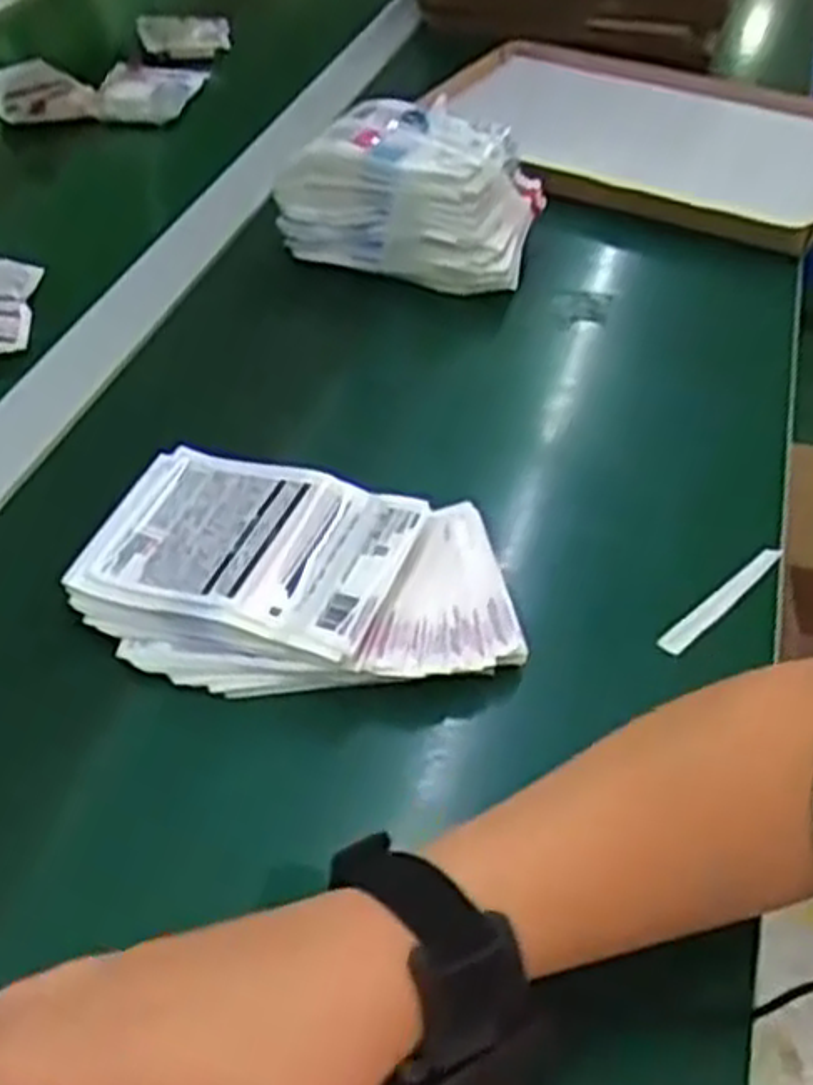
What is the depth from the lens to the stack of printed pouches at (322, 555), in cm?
53.8
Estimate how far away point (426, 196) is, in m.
0.76
